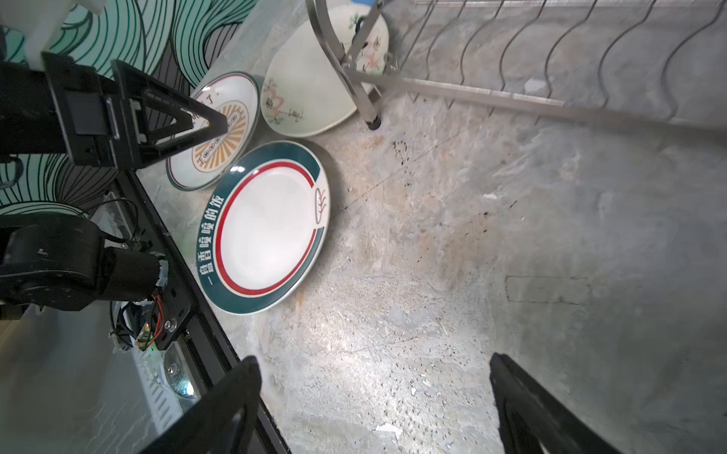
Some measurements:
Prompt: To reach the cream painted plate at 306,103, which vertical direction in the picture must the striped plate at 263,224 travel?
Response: up

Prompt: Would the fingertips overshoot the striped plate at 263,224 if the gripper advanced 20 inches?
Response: yes

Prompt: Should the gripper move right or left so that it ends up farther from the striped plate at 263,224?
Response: right

